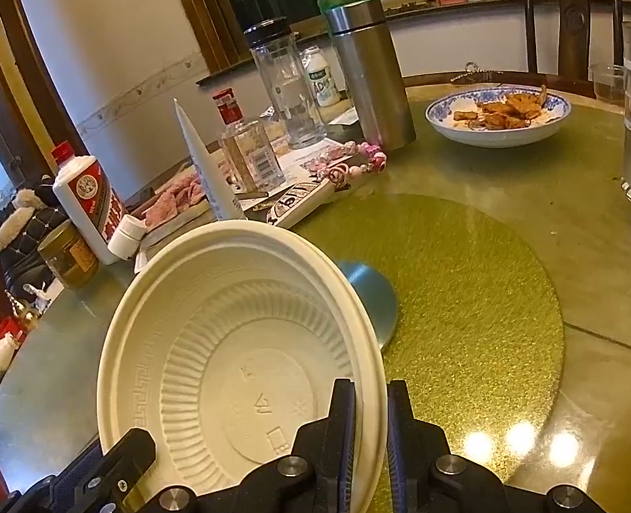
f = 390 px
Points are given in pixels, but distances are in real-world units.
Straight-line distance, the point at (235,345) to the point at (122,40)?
184.9 cm
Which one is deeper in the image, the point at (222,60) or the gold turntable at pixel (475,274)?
The point at (222,60)
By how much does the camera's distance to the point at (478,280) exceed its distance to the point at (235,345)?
6.5 cm
